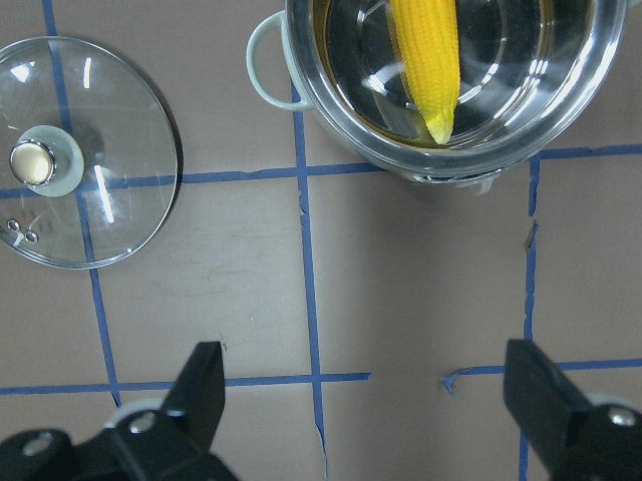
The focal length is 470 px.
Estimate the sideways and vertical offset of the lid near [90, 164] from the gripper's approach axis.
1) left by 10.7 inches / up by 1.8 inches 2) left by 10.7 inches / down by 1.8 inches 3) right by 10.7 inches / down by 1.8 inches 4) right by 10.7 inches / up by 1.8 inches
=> 1) left by 10.7 inches / up by 1.8 inches
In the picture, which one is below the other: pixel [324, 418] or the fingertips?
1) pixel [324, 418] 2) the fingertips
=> 1) pixel [324, 418]
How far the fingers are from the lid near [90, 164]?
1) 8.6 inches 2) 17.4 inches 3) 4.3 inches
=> 2) 17.4 inches
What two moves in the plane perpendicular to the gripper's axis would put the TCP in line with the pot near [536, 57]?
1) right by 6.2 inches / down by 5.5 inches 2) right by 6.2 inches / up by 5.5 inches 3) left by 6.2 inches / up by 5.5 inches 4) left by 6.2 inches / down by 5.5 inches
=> 2) right by 6.2 inches / up by 5.5 inches
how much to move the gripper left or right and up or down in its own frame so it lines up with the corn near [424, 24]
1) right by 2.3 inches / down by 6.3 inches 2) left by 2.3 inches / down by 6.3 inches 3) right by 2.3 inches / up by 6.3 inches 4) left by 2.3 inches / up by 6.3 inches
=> 3) right by 2.3 inches / up by 6.3 inches
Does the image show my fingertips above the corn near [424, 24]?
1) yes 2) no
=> 2) no
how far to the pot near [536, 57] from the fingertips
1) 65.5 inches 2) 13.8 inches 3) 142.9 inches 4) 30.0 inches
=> 2) 13.8 inches
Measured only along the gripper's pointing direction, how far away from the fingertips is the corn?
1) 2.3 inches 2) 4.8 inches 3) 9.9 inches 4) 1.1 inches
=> 3) 9.9 inches
